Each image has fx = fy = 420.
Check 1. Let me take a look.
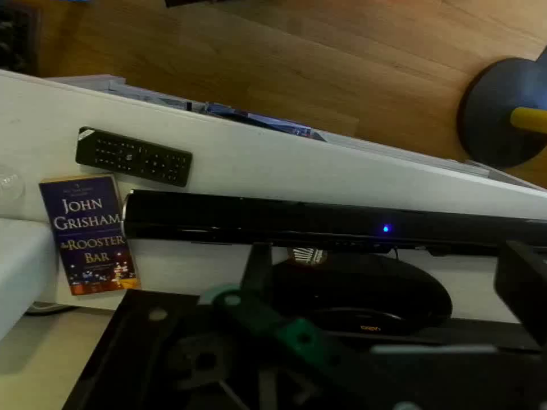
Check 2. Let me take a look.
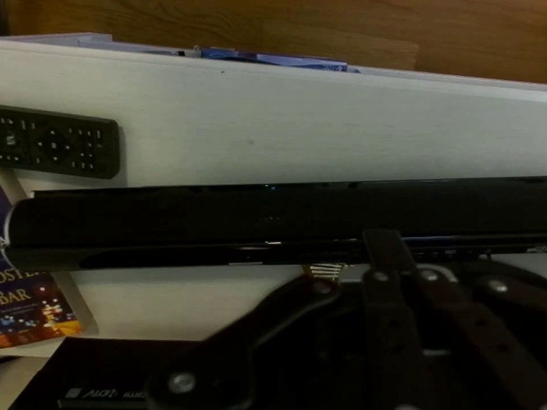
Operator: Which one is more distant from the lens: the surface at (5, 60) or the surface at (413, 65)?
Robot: The surface at (413, 65)
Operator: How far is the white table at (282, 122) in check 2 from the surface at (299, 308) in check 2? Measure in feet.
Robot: Around 1.0 ft
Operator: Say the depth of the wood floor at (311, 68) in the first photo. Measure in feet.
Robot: Around 4.3 ft
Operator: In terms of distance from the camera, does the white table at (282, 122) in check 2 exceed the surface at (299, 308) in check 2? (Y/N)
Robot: Y
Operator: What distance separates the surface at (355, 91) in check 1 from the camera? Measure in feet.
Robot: Around 4.4 ft
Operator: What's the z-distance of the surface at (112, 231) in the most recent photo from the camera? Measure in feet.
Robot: Around 1.2 ft
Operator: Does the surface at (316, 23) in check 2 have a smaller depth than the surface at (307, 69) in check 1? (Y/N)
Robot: Y
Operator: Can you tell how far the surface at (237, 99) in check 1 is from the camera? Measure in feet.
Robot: Around 4.4 ft
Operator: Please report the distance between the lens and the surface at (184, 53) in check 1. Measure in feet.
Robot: Around 4.2 ft
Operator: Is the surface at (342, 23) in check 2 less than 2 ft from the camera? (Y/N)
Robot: N
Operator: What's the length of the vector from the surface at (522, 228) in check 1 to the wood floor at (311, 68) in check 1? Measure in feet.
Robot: Around 2.7 ft
